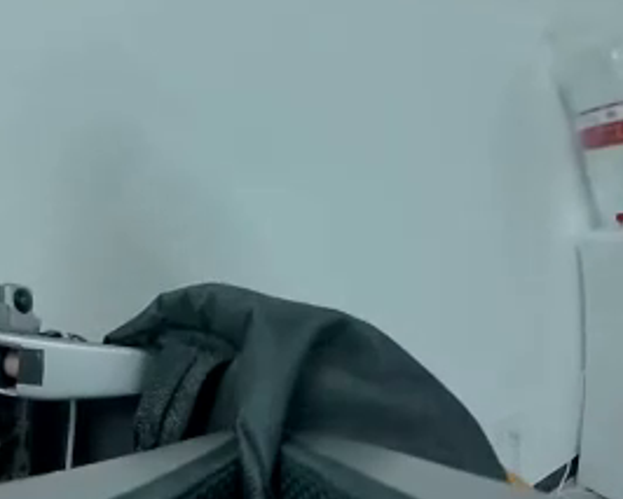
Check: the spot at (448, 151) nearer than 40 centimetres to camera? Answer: No
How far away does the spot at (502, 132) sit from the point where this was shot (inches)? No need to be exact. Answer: About 32 inches
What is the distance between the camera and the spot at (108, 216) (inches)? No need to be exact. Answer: About 24 inches
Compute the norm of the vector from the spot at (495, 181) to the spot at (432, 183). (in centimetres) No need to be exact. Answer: About 19 centimetres
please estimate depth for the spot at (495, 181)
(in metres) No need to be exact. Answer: About 0.82 metres
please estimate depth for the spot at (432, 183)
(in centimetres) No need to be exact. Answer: About 77 centimetres
